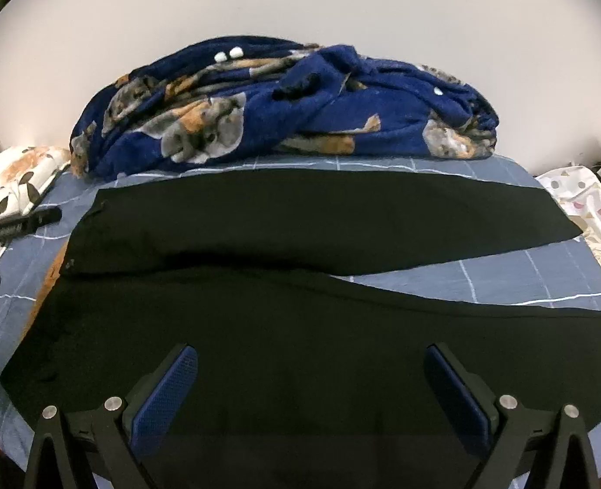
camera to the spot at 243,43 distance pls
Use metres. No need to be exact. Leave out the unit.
0.37
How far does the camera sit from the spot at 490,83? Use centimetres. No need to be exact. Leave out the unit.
43
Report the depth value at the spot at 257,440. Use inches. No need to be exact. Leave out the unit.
5
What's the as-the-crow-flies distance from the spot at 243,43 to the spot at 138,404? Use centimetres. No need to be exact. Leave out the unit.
51
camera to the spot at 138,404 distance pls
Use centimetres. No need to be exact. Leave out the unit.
6
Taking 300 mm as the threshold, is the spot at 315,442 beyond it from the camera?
No.
